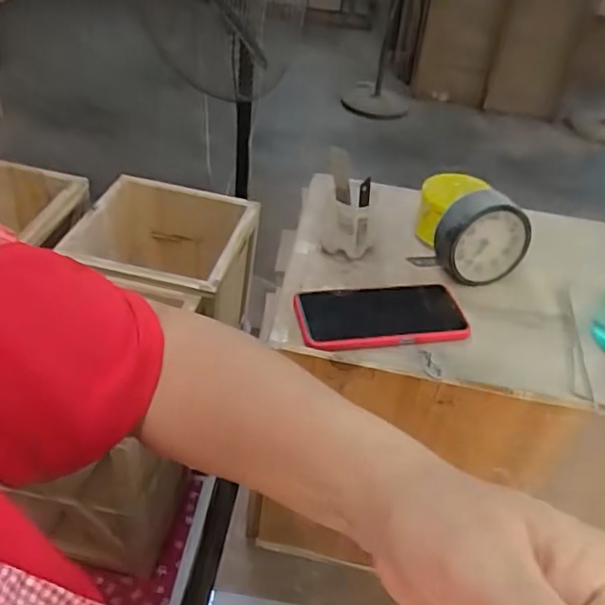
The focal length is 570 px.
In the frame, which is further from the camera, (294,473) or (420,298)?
(420,298)

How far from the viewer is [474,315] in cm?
59.4

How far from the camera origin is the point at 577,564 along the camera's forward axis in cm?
15.9

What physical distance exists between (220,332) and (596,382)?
40.0cm

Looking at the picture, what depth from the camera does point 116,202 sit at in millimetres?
1039

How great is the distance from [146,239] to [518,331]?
0.728 metres

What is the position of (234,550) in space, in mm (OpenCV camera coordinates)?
(-87, 320, 715)

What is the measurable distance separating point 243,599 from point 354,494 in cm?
54.2

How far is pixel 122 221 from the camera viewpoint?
3.496 feet

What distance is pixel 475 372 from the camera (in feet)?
1.809

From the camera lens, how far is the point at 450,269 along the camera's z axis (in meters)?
0.638

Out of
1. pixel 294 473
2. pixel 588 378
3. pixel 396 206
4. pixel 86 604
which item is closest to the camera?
pixel 86 604

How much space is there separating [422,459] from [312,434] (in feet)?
0.190

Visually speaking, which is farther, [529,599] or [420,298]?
[420,298]

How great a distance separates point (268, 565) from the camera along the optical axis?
0.734 m

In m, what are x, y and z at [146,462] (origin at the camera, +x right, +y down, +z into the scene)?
(-0.204, 0.211, 0.744)

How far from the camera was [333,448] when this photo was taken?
25.3cm

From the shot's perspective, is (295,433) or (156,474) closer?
(295,433)

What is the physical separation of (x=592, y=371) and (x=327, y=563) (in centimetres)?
41.2

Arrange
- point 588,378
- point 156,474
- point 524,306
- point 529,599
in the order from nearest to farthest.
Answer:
point 529,599
point 588,378
point 524,306
point 156,474

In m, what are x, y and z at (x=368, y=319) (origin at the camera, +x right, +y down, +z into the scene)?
(0.066, 0.018, 0.564)

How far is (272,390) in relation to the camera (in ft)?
0.934

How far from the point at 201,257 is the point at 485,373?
669 mm
